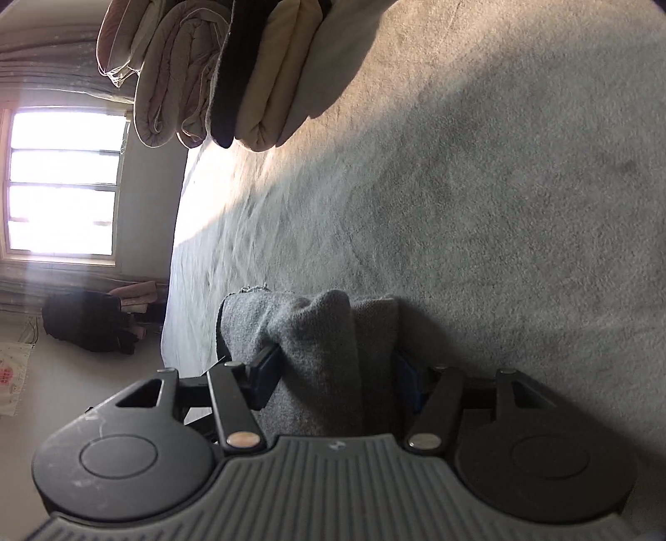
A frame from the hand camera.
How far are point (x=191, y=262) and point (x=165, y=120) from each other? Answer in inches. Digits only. 19.1
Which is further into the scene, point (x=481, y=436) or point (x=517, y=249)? point (x=517, y=249)
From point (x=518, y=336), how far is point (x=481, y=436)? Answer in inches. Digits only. 2.1
